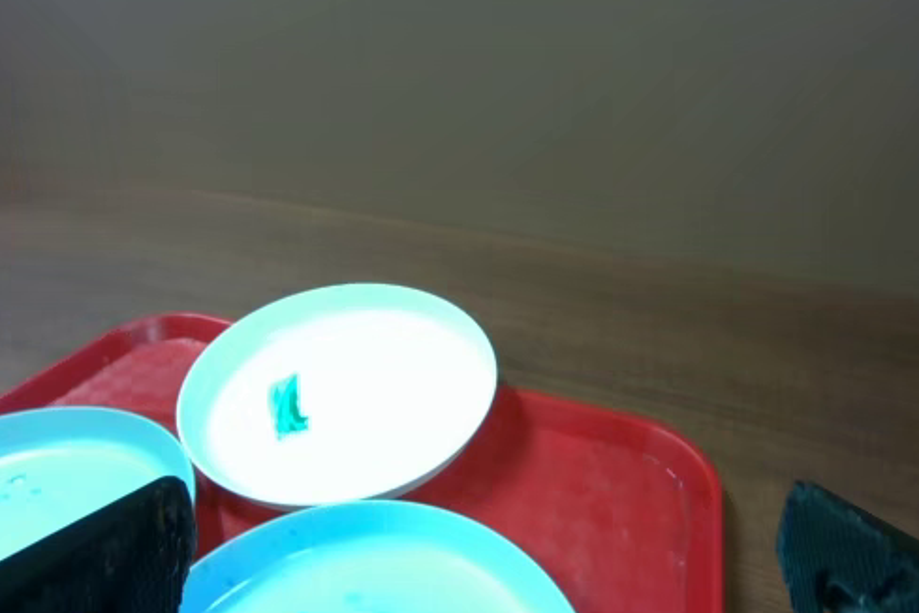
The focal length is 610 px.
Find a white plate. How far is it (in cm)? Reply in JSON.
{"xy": [339, 393], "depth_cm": 38.6}
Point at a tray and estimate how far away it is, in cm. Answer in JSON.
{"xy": [617, 486], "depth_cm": 33.5}
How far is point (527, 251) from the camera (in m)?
0.61
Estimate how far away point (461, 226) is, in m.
0.66
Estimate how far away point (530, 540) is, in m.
0.30
